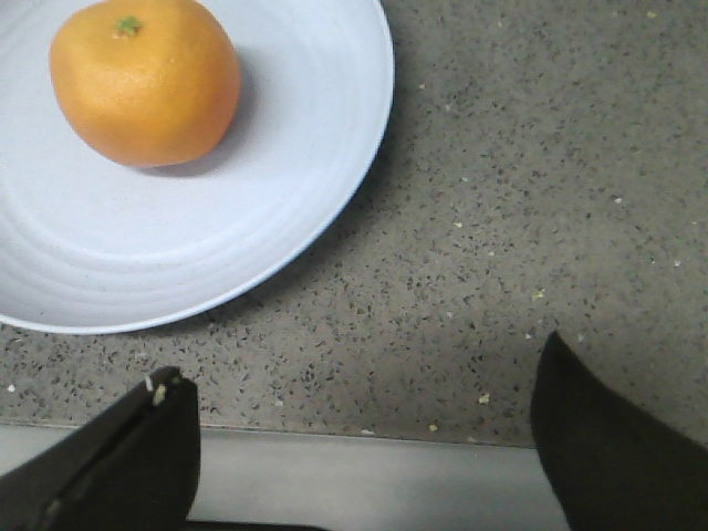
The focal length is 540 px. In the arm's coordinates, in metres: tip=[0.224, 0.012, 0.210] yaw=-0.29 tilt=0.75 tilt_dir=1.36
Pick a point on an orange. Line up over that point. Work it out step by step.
Orange: at (146, 71)
Going straight down, the gripper lands at: (384, 434)
Gap right in the image ~ -0.077 m
Gap up in the image ~ 0.122 m
Image right, in the arm's axes = (cos(yaw), sin(yaw)) = (cos(-0.29), sin(-0.29)) = (0.958, -0.286)
Image up, in the arm's axes = (-sin(yaw), cos(yaw)) = (0.286, 0.958)
Move = gap right * image right + gap up * image up = -0.077 * (0.958, -0.286) + 0.122 * (0.286, 0.958) = (-0.039, 0.139) m
New position = tip + move = (0.224, 0.012) + (-0.039, 0.139) = (0.185, 0.151) m
Length of the move = sqrt((-0.039)**2 + 0.139**2) = 0.144 m
Lined up already (within 0.02 m)? 0.144 >= 0.02, so no
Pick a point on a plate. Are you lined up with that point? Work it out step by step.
Plate: at (114, 248)
Going straight down, the gripper lands at: (384, 434)
Gap right in the image ~ -0.113 m
Gap up in the image ~ 0.079 m
Image right, in the arm's axes = (cos(yaw), sin(yaw)) = (cos(-0.29), sin(-0.29)) = (0.958, -0.286)
Image up, in the arm's axes = (-sin(yaw), cos(yaw)) = (0.286, 0.958)
Move = gap right * image right + gap up * image up = -0.113 * (0.958, -0.286) + 0.079 * (0.286, 0.958) = (-0.086, 0.108) m
New position = tip + move = (0.224, 0.012) + (-0.086, 0.108) = (0.138, 0.120) m
Length of the move = sqrt((-0.086)**2 + 0.108**2) = 0.138 m
Lined up (within 0.02 m)? 0.138 >= 0.02, so no
